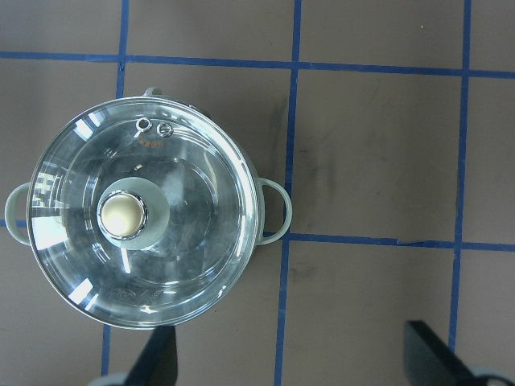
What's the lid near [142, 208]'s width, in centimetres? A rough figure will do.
Approx. 24 cm
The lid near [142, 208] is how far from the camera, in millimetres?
Approx. 328 mm
